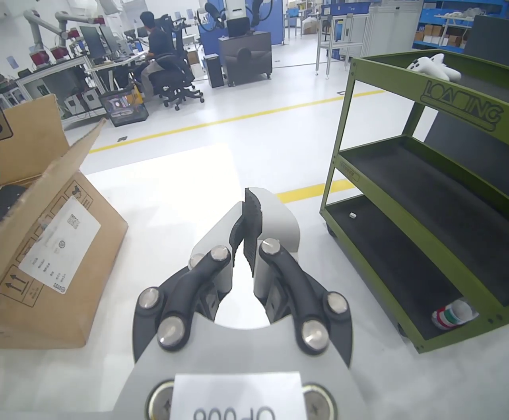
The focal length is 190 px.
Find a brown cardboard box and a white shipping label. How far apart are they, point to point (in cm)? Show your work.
Brown cardboard box: at (195, 60), depth: about 397.3 cm
White shipping label: at (53, 260), depth: about 24.6 cm
Difference in the image plane: about 326.2 cm
Depth difference = 397.3 - 24.6 = 372.7 cm
Total distance = sqrt(difference in the image plane^2 + depth difference^2) = sqrt(326.2^2 + 372.7^2) = 495.3 cm
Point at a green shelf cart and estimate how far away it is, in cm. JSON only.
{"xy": [426, 240], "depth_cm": 45.3}
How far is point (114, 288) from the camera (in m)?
0.327
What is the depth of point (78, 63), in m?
2.314
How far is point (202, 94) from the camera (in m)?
2.868
